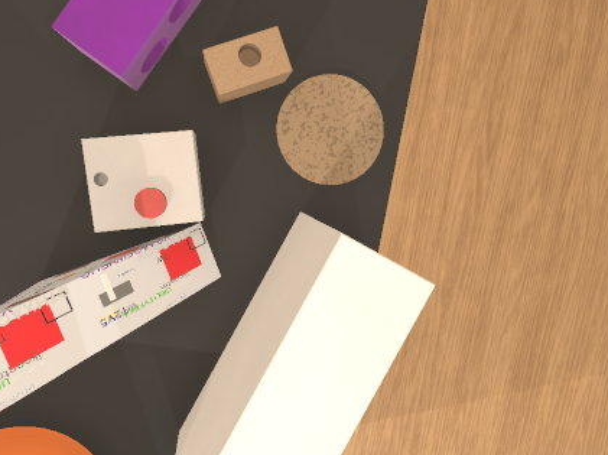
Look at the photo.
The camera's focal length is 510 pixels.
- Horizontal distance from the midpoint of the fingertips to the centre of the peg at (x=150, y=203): 8.9 centimetres
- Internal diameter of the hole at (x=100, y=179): 1.1 centimetres
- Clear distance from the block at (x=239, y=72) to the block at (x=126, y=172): 3.4 centimetres
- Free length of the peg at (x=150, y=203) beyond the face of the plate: 0.7 centimetres
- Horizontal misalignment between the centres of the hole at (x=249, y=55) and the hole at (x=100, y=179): 15.3 centimetres
